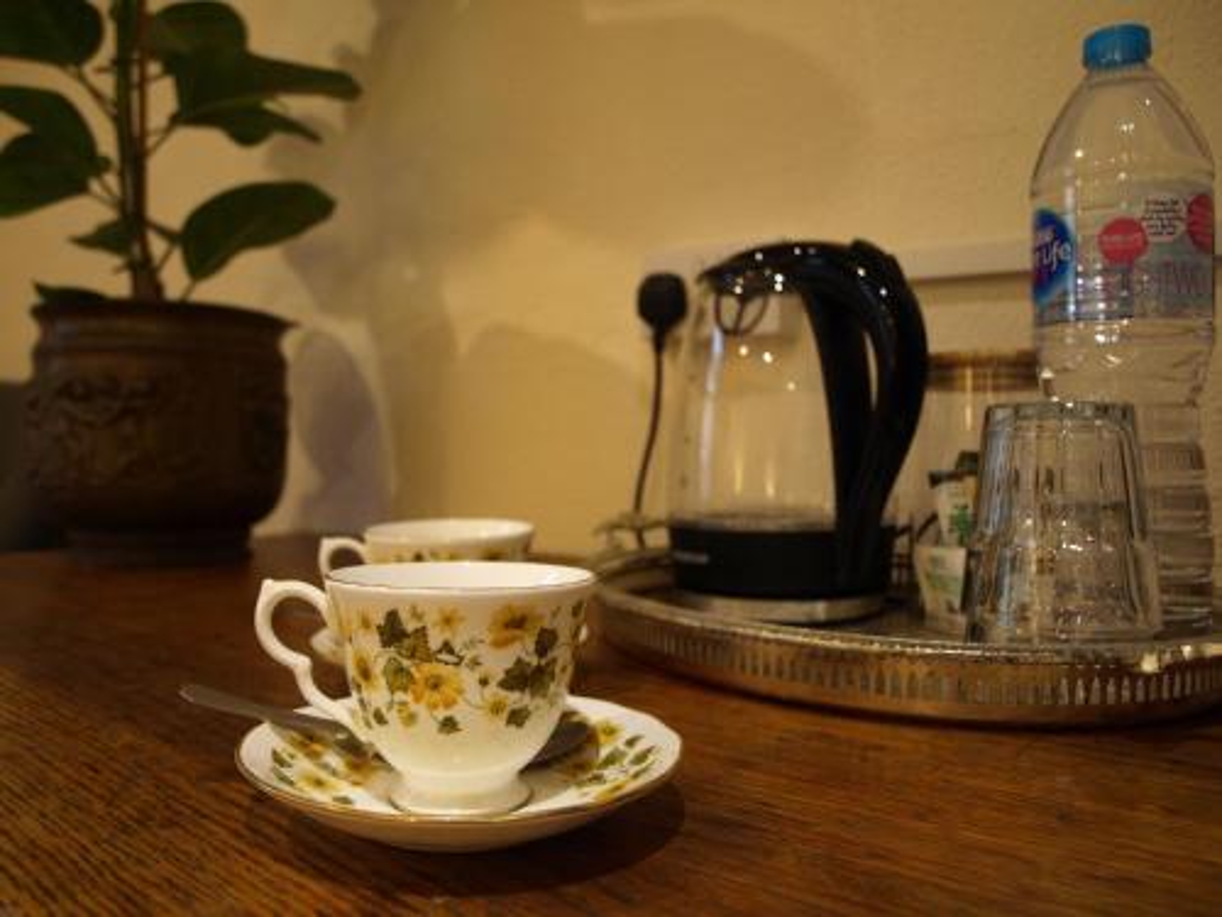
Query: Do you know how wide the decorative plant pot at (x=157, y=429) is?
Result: Roughly 195 millimeters
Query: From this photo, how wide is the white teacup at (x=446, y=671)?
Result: Roughly 83 millimeters
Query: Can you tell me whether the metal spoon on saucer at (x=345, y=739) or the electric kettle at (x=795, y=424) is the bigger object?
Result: The electric kettle
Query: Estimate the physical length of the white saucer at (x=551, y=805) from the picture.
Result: Roughly 134 millimeters
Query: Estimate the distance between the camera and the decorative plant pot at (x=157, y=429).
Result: Roughly 893 millimeters
